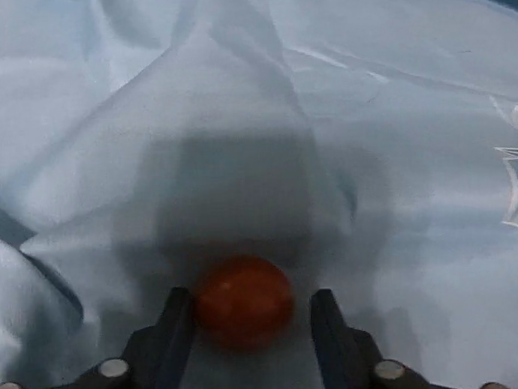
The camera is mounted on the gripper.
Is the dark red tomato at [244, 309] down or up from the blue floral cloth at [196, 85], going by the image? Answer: down
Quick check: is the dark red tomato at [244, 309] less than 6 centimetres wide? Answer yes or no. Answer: yes
